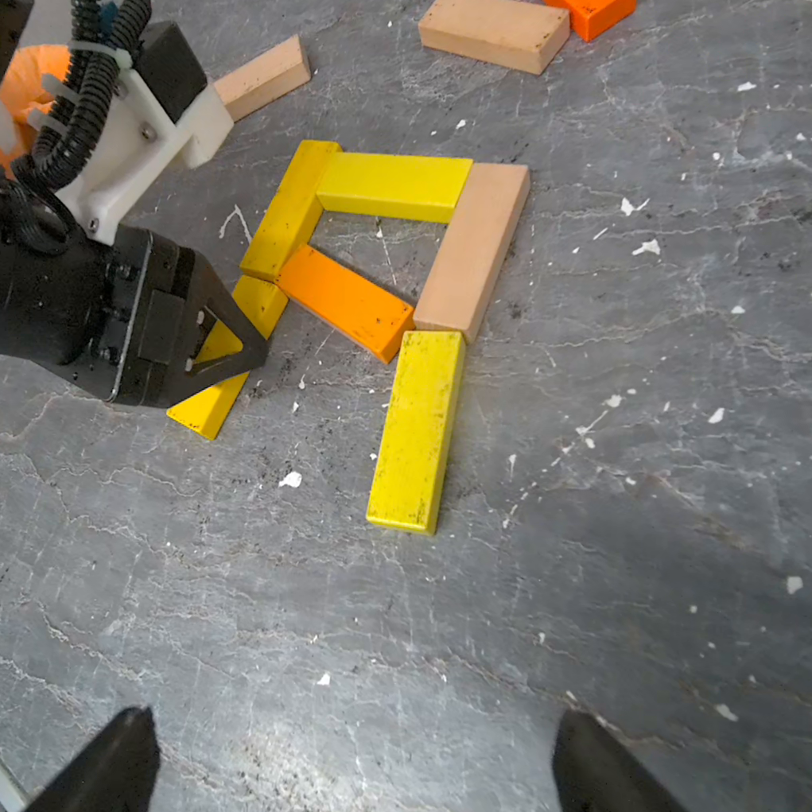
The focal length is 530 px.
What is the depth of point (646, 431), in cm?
22.2
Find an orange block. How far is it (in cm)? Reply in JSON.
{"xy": [350, 301], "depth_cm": 28.6}
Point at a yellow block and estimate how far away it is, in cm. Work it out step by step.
Position in the image: (424, 398)
Endpoints: (400, 528), (433, 331)
Size in pixels = sqrt((433 - 400)^2 + (528 - 331)^2) = 200 px
Actual size: about 8.9 cm
Distance = focal length * actual size / size in pixels = 530 * 8.9 / 200 = 23.6 cm
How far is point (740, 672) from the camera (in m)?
0.185
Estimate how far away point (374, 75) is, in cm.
36.1
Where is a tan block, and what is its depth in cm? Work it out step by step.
Position in the image: (482, 228)
Endpoints: (443, 329), (504, 164)
Size in pixels = sqrt((504 - 443)^2 + (329 - 164)^2) = 176 px
Actual size: about 9.1 cm
Distance = focal length * actual size / size in pixels = 530 * 9.1 / 176 = 27.4 cm
